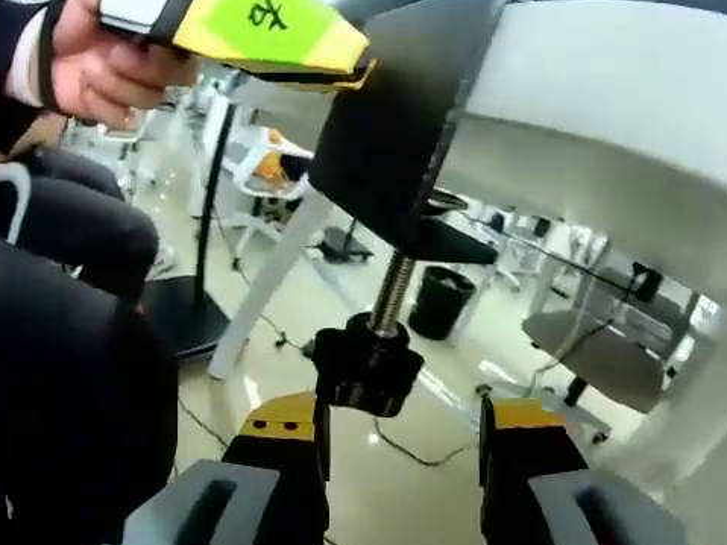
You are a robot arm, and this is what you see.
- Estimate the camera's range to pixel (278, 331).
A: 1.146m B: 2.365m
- A
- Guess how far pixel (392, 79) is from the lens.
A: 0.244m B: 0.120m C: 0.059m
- C
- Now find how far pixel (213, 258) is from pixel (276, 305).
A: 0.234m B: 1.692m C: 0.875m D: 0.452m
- D
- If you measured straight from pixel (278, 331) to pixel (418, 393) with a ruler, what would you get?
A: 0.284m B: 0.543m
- B
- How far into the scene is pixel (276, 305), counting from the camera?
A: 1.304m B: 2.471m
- A
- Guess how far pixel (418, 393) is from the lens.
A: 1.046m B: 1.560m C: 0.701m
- A
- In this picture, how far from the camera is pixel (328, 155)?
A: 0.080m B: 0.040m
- A
